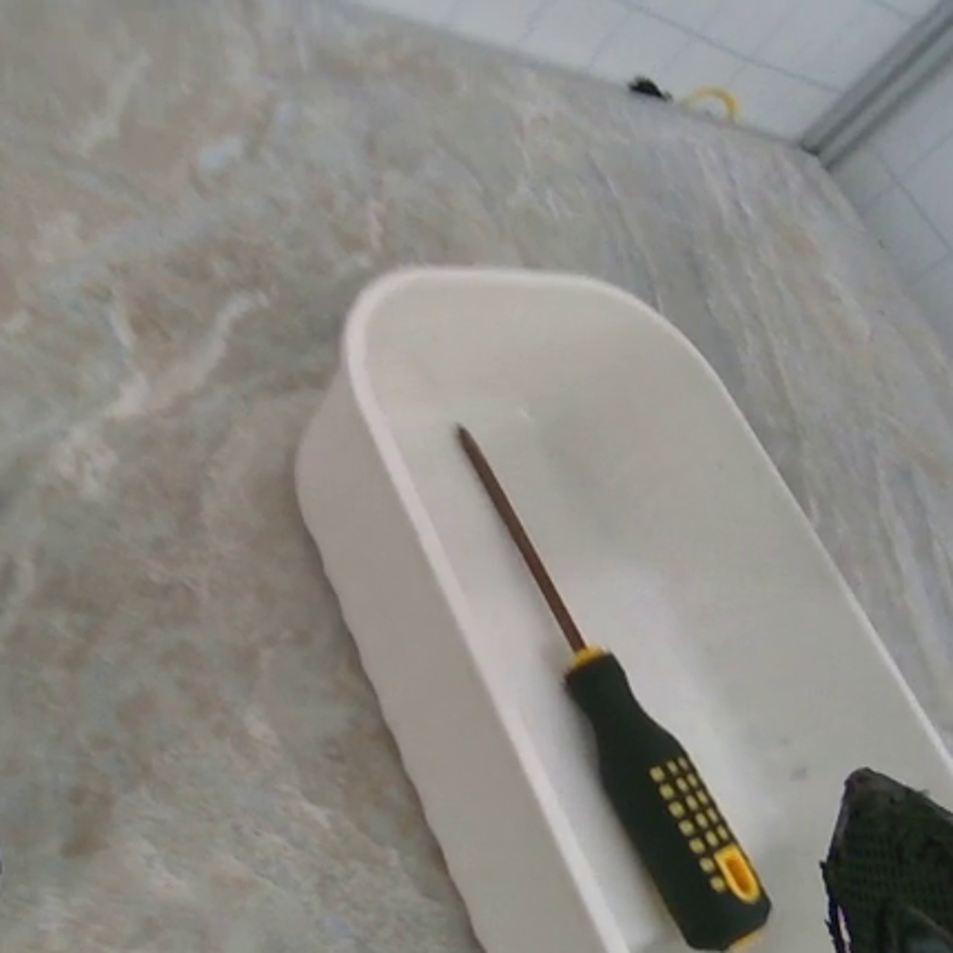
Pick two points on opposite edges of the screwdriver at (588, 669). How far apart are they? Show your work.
Actual size ≈ 18.9 cm
Edges: (457, 435), (741, 944)
Size in the image = sqrt((741 - 457)^2 + (944 - 435)^2) = 583 px
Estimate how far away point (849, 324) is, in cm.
59.2
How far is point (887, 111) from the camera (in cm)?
75.8
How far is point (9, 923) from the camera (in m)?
0.18
